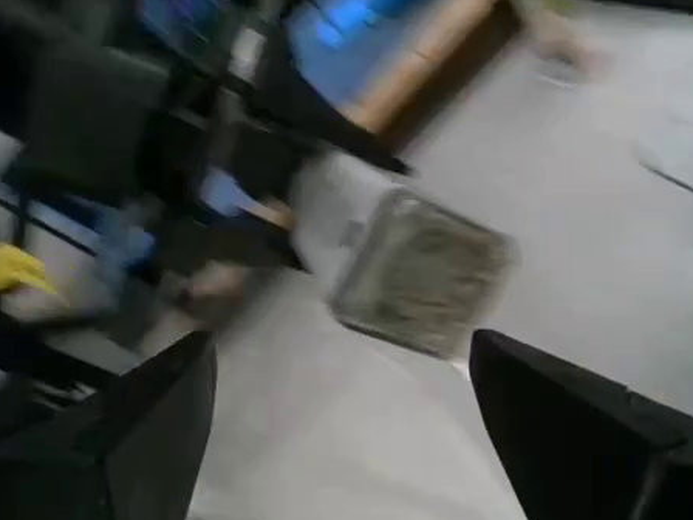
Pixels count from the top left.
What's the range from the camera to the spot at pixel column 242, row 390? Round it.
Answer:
0.60 metres
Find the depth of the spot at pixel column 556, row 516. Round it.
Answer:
0.08 metres
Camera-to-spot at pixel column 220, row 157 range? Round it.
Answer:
0.20 metres
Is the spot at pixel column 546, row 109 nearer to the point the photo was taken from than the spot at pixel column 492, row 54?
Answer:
Yep
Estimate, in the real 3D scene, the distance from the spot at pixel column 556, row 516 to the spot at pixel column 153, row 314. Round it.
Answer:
0.17 metres
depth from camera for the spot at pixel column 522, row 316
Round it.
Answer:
0.43 metres
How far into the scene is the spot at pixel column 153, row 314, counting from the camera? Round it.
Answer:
0.20 metres
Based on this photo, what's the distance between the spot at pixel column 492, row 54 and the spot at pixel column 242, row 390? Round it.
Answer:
0.50 metres
